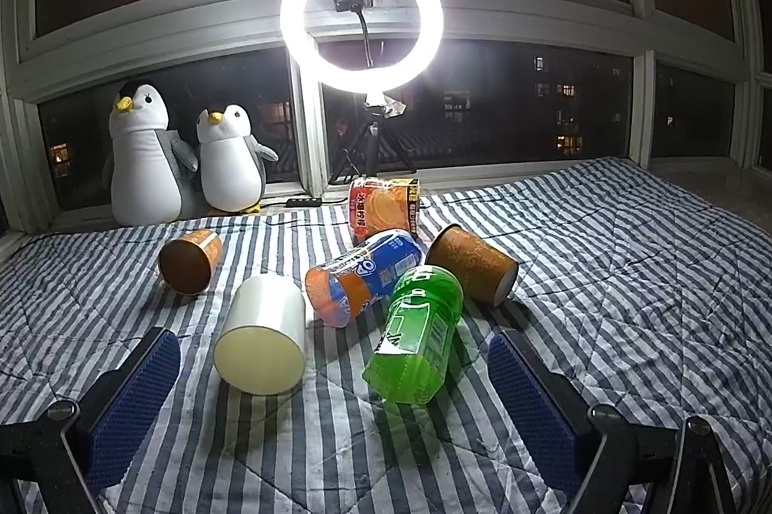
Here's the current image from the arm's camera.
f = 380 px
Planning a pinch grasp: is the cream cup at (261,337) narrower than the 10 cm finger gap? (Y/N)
Y.
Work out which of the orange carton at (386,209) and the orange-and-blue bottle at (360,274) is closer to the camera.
The orange-and-blue bottle.
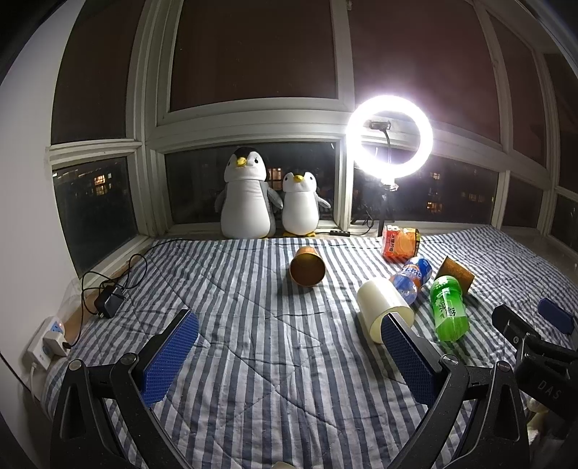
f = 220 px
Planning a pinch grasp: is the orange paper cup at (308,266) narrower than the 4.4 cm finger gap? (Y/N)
N.
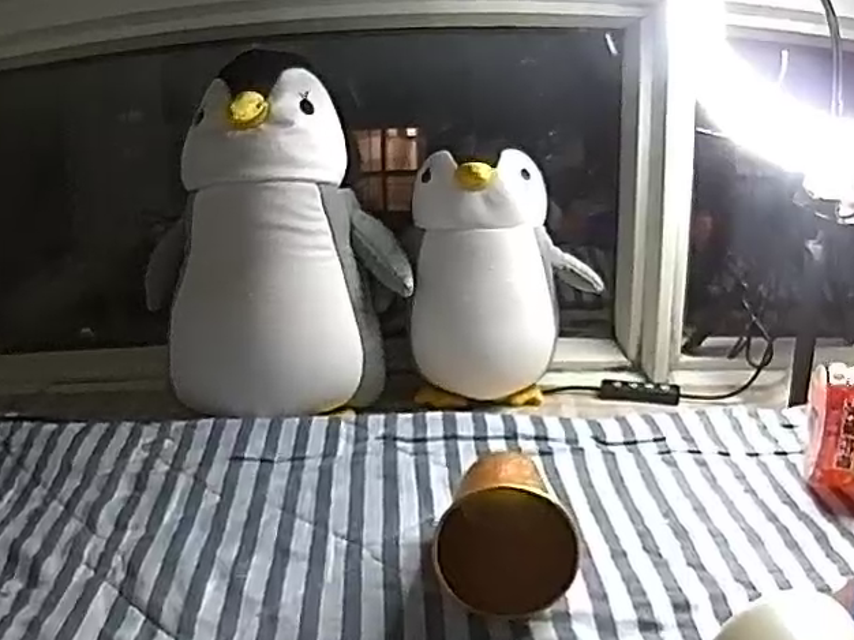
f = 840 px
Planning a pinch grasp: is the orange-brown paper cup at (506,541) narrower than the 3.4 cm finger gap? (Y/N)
N.
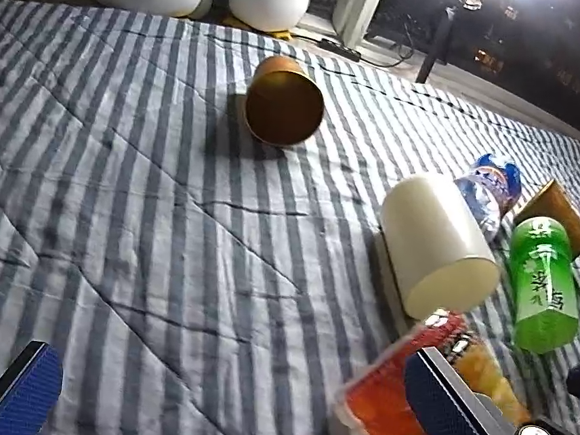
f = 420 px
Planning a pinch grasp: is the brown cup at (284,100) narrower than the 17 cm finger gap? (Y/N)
Y.
